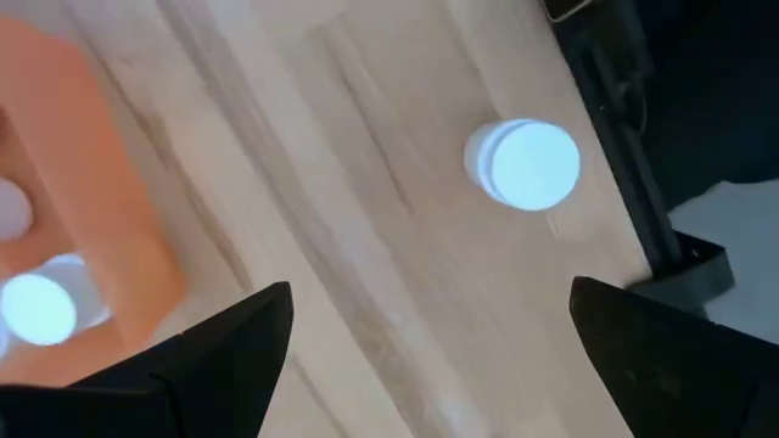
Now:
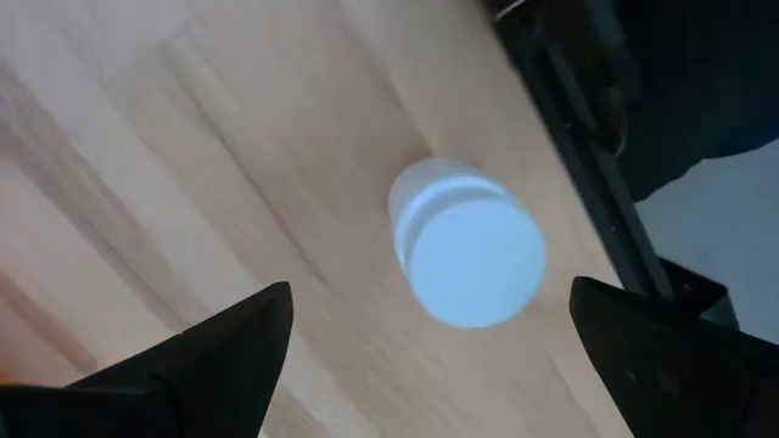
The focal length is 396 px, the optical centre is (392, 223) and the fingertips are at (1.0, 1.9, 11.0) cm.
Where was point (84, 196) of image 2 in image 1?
[255, 132]
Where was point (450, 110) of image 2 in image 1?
[517, 85]
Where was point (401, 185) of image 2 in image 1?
[475, 137]
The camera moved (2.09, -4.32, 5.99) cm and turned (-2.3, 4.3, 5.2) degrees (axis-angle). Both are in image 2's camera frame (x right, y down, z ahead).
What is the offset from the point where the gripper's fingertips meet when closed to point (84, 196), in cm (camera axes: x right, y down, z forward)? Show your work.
In image 1: (255, 132)
Lens distortion: small
Corrected for the turn = (255, 132) rotated by (2.3, -4.3, -5.2) degrees = (210, 127)
Shift in x = 210 - 84 = 126 px
Pixels from centre = 210 - 392 = -182 px
Depth = (focal length * move right - pixels from centre * move ahead) / shift = (396 * 2.09 - (-182) * 5.99) / 126 = (827.64 - (-1090.18)) / 126 = 1917.82 / 126 = 15.2 cm
Right of the camera ~ -12.0 cm
Down from the camera ~ -1.0 cm
From the fingertips = (right, down, depth) - fingertips = (-12.0, -1.0, 15.2) - (1.0, 1.9, 11.0) = (-13.0, -2.9, 4.2) cm
Between the fingers? no
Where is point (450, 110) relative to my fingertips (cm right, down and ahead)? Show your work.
In image 1: (517, 85)
Lens distortion: small
Corrected for the turn = (517, 85) rotated by (2.3, -4.3, -5.2) degrees = (473, 60)
Shift in y = 60 - 110 = -50 px
Pixels from centre = 60 - 223 = -163 px
Depth = (focal length * move down - pixels from centre * move ahead) / shift = (396 * (-4.32) - (-163) * 5.99) / (-50) = (-1710.72 - (-976.37)) / (-50) = -734.35 / (-50) = 14.7 cm
Right of the camera = (x - centre x) * depth / focal length = (450 - 392) * 14.7 / 396 = 2.2 cm
Down from the camera = (y - centre y) * depth / focal length = (110 - 223) * 14.7 / 396 = -4.2 cm
From the fingertips = (right, down, depth) - fingertips = (2.2, -4.2, 14.7) - (1.0, 1.9, 11.0) = (1.2, -6.1, 3.7) cm
Between the fingers? no
